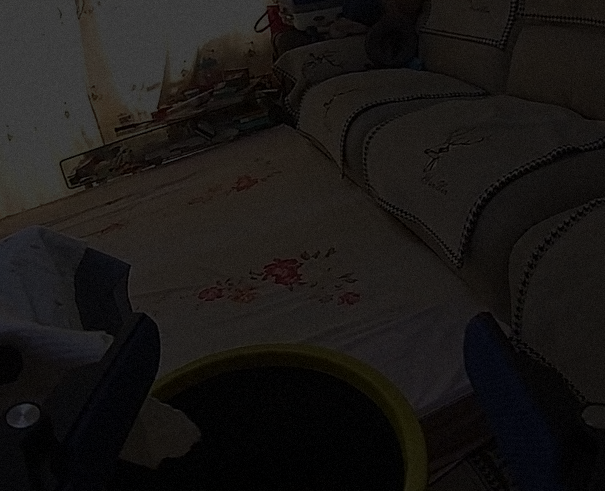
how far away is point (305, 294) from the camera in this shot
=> 1.207 m
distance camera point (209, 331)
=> 1.166 m
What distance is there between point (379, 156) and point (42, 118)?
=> 2.208 m
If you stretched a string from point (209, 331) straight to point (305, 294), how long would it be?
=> 0.259 m
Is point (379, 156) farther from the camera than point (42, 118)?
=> No
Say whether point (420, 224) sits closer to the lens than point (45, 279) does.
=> No
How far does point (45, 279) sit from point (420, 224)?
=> 0.901 m
